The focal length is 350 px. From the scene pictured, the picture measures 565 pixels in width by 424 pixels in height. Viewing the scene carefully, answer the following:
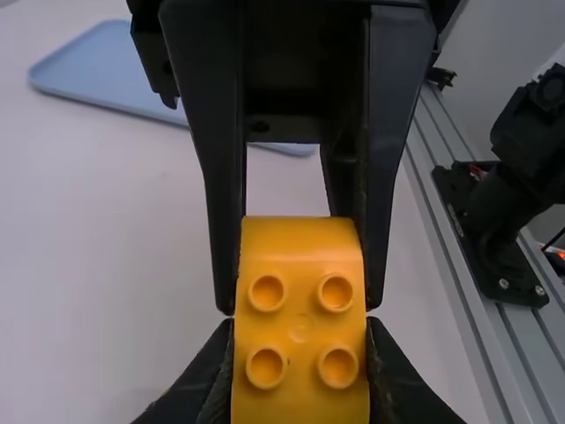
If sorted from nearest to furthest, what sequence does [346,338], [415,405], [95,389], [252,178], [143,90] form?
[415,405]
[346,338]
[95,389]
[252,178]
[143,90]

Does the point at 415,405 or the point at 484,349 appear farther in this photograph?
the point at 484,349

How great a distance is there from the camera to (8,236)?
281mm

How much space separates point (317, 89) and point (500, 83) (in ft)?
2.633

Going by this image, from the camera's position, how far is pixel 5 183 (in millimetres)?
316

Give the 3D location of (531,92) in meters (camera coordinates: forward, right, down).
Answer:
(0.298, 0.211, -0.108)

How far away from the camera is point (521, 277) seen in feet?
1.188

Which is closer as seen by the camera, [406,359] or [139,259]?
[406,359]

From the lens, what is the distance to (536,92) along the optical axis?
11.61 inches

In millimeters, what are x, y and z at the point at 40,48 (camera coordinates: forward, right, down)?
(490, -359, -240)

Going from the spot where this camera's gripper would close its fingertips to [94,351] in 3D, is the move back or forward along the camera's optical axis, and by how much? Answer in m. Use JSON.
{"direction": "forward", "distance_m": 0.145}

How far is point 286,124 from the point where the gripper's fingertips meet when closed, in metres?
0.078

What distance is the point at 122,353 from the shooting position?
0.797 feet

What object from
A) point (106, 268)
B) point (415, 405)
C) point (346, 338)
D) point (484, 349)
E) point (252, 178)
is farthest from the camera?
point (252, 178)

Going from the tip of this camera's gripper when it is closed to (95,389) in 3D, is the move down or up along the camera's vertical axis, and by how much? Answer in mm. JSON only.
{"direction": "down", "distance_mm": 80}

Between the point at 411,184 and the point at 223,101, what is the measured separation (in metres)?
0.453

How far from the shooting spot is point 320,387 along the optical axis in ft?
0.269

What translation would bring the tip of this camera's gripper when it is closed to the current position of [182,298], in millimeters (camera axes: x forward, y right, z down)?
(190, -90, 34)

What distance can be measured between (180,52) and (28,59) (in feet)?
1.742

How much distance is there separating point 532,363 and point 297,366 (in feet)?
1.090

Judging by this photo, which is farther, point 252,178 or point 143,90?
point 143,90

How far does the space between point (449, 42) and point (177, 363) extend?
79.5 centimetres

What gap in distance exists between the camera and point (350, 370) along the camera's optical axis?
8.2 centimetres

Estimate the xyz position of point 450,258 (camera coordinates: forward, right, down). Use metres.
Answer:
(0.390, 0.182, 0.049)

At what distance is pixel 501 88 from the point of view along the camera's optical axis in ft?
2.433

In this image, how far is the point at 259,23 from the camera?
0.092 m

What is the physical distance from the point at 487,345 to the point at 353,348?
0.999 ft
